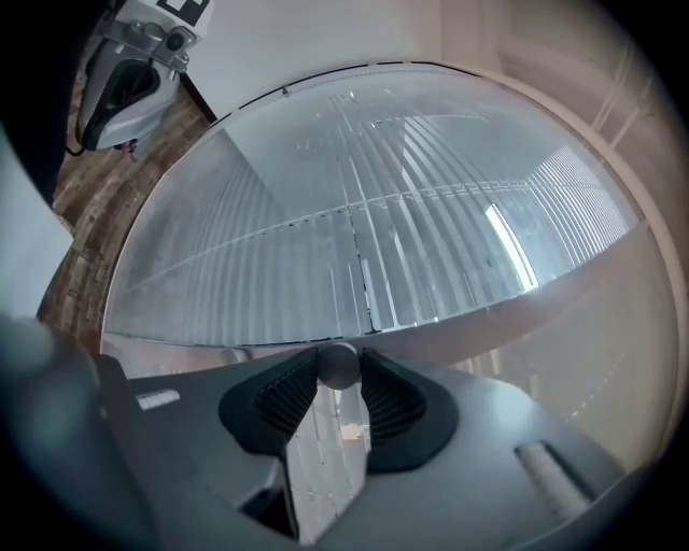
From the look of it, point <210, 315> is 176 mm from the camera.
The depth of point <226, 335> is 158 mm.
Between the small round grey knob at <339, 367> and point <198, 335>, the object deeper in the scene is point <198, 335>.
From where the picture was taken, point <393, 347> is about 107 mm away.
The scene depth at point <354, 365> is 101 mm.
The Euclidean distance from the small round grey knob at <339, 367> to point <393, 347> measures 41 mm.
Relative to the camera, point <483, 340> sits at a depth of 94 mm.
